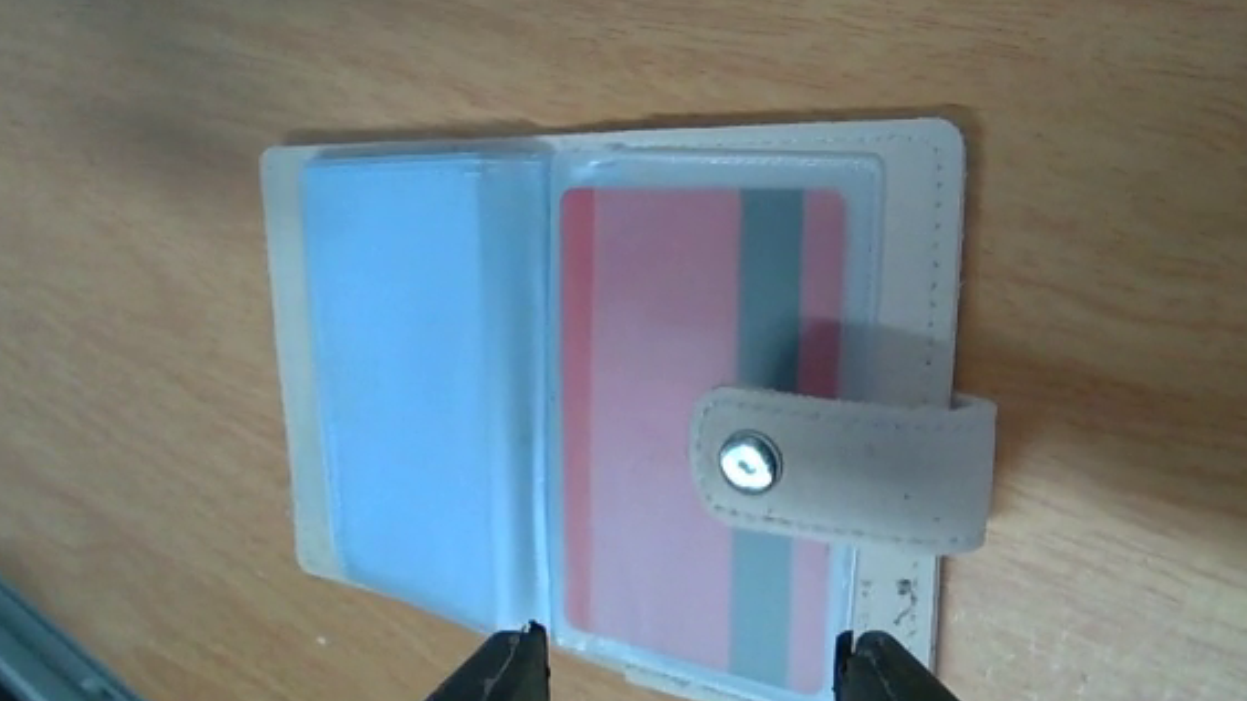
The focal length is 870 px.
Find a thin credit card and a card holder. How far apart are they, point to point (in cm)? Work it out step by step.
Thin credit card: at (695, 288), depth ≈ 14.7 cm
Card holder: at (511, 319), depth ≈ 16.7 cm
Gap across the image ≈ 3.5 cm
Depth gap = 16.7 - 14.7 = 2.0 cm
Distance = sqrt(gap across the image^2 + depth gap^2) = sqrt(3.5^2 + 2.0^2) = 4.0 cm
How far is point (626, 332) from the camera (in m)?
0.15
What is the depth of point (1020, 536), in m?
0.13
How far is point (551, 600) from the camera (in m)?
0.17
